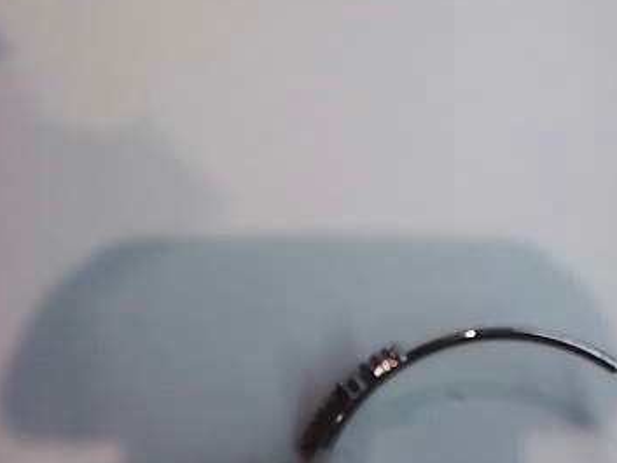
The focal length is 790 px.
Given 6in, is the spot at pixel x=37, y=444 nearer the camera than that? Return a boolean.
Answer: True
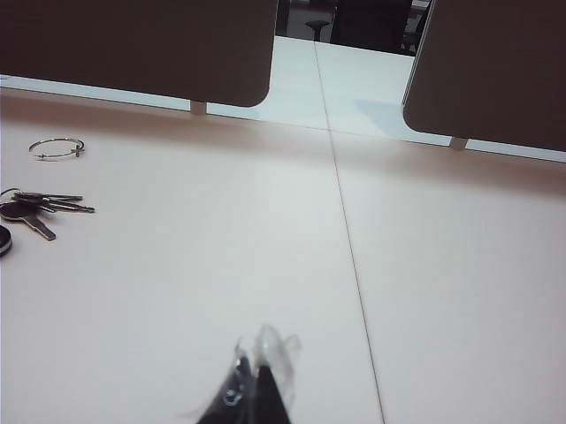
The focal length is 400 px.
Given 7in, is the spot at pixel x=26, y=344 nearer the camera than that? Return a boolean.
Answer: False
